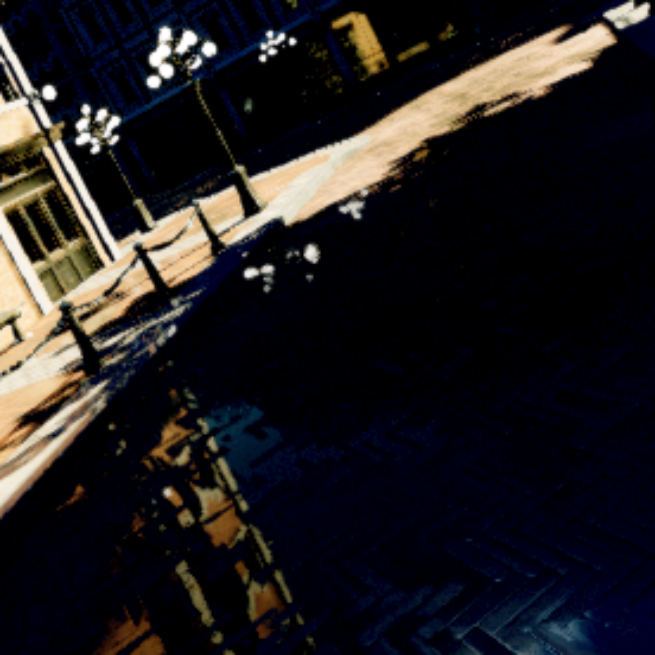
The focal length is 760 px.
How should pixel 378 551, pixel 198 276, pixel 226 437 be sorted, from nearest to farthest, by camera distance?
pixel 378 551, pixel 226 437, pixel 198 276

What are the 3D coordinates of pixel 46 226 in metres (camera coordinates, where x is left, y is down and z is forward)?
(6.09, -2.17, 15.50)

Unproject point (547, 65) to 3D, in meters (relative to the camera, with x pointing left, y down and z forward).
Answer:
(-3.98, -4.99, 14.74)

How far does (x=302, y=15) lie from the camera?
2861 cm

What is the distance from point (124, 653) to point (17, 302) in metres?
11.3

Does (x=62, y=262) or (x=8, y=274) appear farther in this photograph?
(x=62, y=262)

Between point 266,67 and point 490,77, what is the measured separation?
1620cm

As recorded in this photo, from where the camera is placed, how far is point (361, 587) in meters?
3.51

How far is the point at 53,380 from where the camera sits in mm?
8865

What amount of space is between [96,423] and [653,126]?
5.94 metres

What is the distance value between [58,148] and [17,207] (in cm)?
203

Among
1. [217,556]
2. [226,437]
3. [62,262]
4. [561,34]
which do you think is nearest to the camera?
[217,556]

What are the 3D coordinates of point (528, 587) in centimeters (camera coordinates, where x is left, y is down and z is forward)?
(-67, 90, 315)

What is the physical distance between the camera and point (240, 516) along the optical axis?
4.44 meters

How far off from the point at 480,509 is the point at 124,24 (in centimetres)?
3127

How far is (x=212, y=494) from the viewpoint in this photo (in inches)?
189

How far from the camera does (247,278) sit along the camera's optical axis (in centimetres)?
973

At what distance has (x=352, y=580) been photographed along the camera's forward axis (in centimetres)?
357

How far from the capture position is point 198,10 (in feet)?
95.6

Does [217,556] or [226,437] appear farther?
[226,437]

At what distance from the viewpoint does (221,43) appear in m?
29.7

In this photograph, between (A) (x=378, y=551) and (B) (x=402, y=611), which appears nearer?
(B) (x=402, y=611)

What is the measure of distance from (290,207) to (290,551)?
29.4ft
